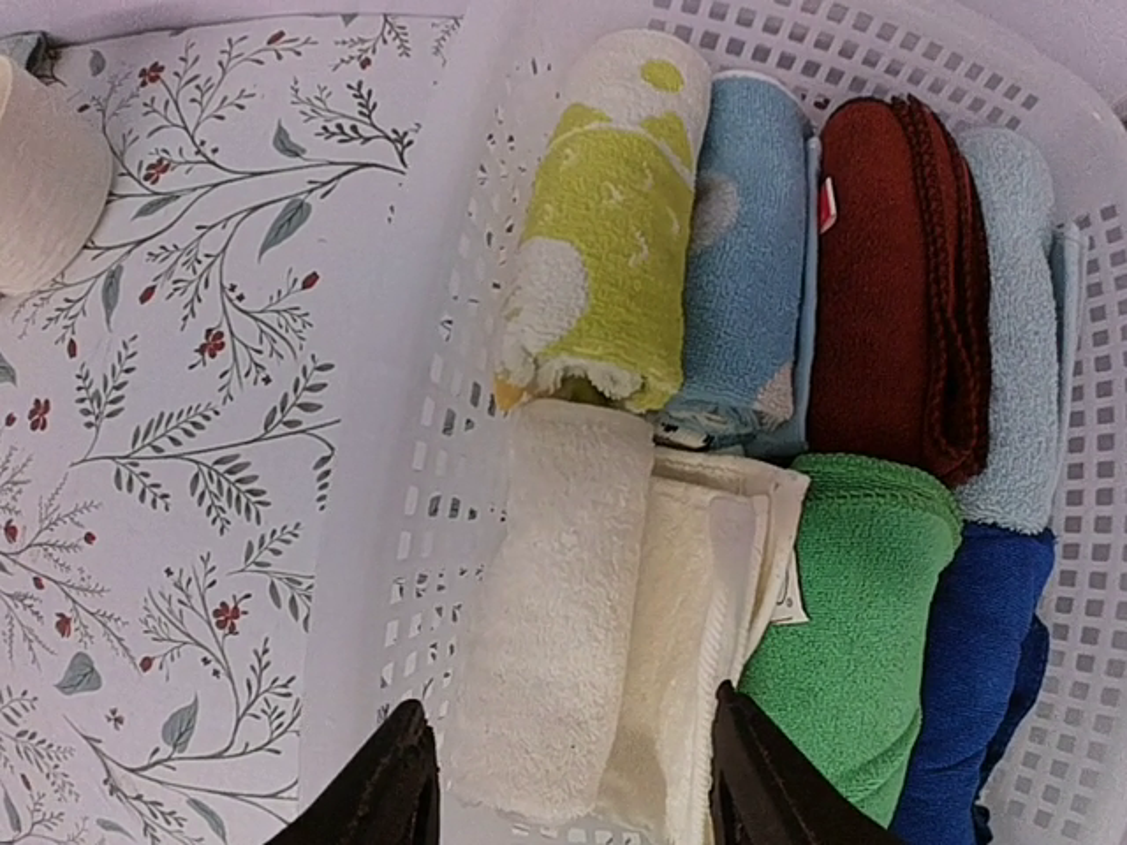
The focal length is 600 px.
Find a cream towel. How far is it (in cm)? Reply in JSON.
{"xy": [537, 705], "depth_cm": 15.8}
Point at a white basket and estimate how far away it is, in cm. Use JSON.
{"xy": [412, 529], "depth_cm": 13.2}
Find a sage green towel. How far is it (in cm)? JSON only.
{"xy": [835, 678], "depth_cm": 14.5}
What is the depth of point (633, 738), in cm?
16.7
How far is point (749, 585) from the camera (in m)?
0.156
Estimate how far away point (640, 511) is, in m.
0.174
